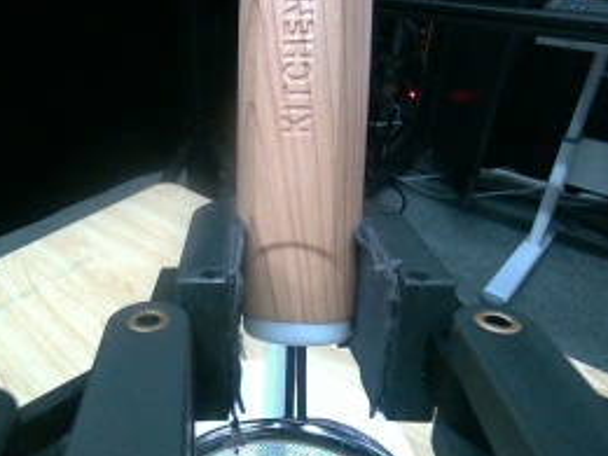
I'm trying to tell which is farther from the camera, the spot at (398,22) or the spot at (590,118).
Answer:
spot at (398,22)
what is distance of the spot at (52,181) to the camera
Measure in meters. Round it.
Answer:
1.5
Identify the one closer to the camera: the spot at (181,340) or the spot at (363,342).
Answer:
spot at (181,340)
How far is the spot at (571,225) from me, looking through this camera in meters? Round it.
Answer:
1.8
Say how far the spot at (398,22) is from the spot at (225,253). Measure in meters. Round it.
Answer:
1.9
What's the 3D distance the spot at (181,340) to the spot at (52,181) in meters? Round it.
Answer:
1.7
Please verify whether the lens is less than 0.2 meters from the spot at (225,253).
Answer:
yes
